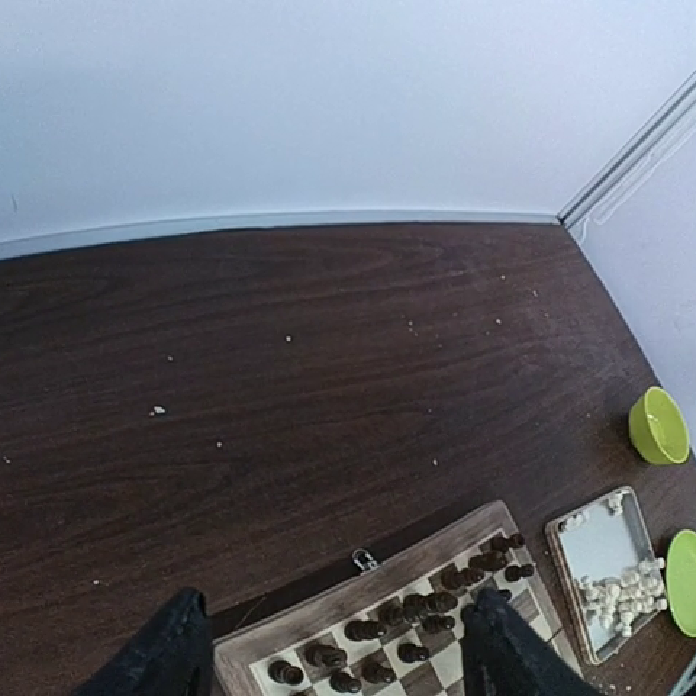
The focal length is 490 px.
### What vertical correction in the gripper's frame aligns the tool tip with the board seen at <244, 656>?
Down: 20.8 cm.

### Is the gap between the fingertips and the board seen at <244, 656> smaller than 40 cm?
Yes.

